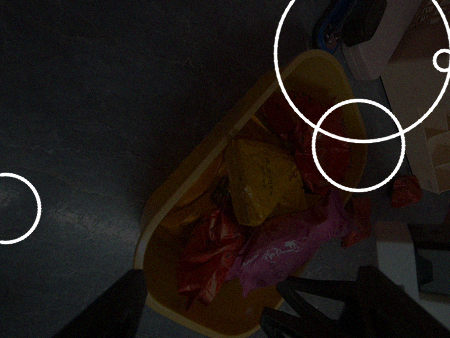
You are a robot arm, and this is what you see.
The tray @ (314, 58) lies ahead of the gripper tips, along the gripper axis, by 15 centimetres.
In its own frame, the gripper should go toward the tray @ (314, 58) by 6 centimetres right and 7 centimetres up.
